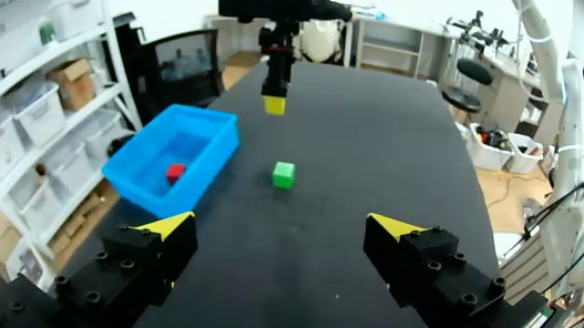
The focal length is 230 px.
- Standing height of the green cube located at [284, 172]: 0.03 m.
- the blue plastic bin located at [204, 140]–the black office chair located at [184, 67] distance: 0.83 m.
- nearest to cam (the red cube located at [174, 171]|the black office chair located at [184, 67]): The red cube.
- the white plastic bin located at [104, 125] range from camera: 1.30 m.
